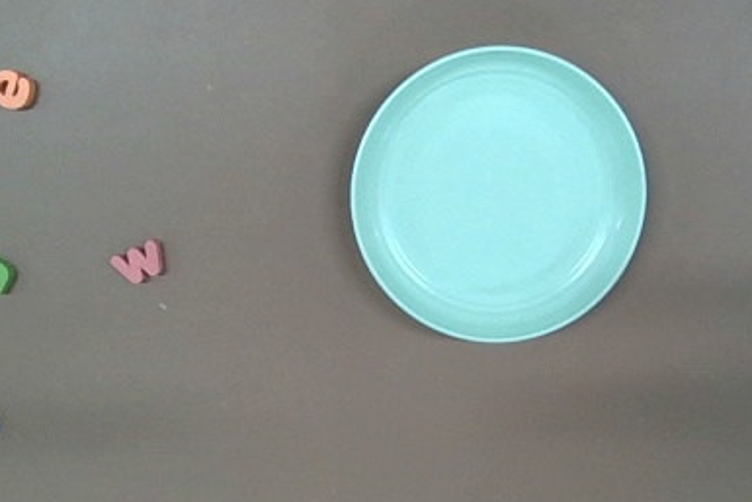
Does the blue plate at (499,186) measure less than 40 centimeters from side to side? Answer in JSON.
Answer: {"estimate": true}
I want to know how far the blue plate at (499,186) is from the camera. [cm] Answer in JSON.
Answer: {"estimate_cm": 52.5}
